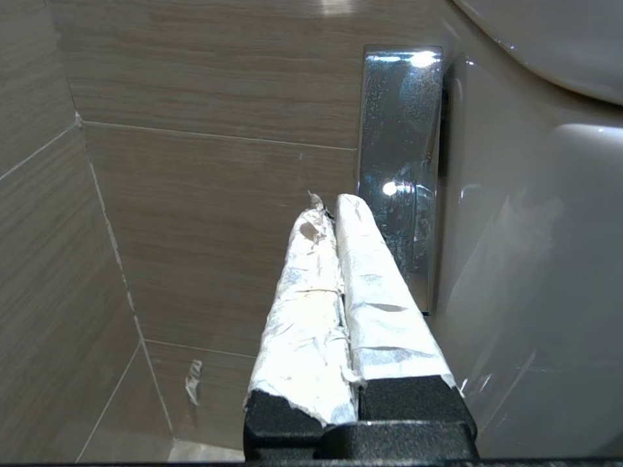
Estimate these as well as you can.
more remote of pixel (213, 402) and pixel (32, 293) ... pixel (213, 402)
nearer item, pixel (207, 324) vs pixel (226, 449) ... pixel (207, 324)
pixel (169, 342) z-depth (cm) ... 55.8
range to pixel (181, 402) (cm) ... 62.8
